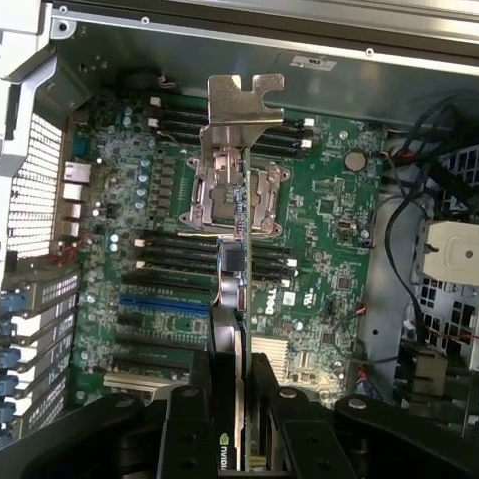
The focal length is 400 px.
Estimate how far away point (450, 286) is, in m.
0.361
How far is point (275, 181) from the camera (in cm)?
38.5
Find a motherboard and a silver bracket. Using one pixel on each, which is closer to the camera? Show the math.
Motherboard: pixel (159, 211), depth ≈ 38.7 cm
Silver bracket: pixel (459, 253), depth ≈ 31.5 cm
Compare the depths: 31.5 < 38.7
Closer: silver bracket
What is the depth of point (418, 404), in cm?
32.7
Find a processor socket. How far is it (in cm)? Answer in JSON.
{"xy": [211, 214], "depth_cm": 38.7}
